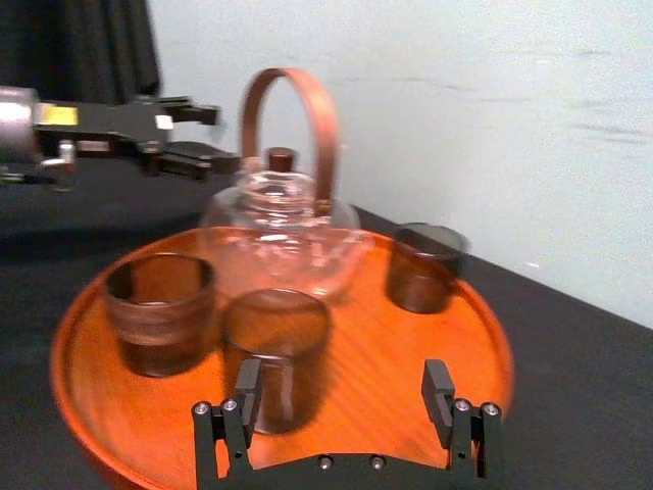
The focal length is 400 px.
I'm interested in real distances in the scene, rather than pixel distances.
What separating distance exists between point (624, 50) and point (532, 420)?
12.33 inches

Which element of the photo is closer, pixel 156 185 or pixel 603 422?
pixel 603 422

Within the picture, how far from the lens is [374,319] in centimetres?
34.3

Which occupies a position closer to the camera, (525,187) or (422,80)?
(525,187)

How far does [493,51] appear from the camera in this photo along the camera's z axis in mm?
411

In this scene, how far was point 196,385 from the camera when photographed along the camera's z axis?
0.859 ft

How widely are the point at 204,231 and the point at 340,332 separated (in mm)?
143

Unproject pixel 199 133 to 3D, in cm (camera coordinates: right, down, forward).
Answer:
(-28.5, -26.1, 88.4)

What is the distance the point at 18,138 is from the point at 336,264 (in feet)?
0.834

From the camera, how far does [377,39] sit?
0.505 meters

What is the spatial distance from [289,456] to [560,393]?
0.647 ft

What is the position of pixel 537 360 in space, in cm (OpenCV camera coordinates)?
(16.4, 8.6, 31.3)

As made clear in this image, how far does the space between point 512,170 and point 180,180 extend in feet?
1.573

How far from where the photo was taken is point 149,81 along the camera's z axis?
945mm

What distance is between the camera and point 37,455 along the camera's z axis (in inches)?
8.45

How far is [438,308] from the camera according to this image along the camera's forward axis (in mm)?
353

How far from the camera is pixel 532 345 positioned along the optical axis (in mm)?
330

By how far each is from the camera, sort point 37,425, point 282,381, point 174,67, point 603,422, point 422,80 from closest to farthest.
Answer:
point 282,381
point 37,425
point 603,422
point 422,80
point 174,67

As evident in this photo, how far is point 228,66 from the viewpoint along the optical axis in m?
0.744

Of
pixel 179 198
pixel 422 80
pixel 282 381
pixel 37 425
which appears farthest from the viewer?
pixel 179 198

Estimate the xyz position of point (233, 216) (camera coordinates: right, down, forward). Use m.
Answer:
(-0.079, -0.028, 0.331)

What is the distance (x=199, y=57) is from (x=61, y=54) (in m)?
0.367
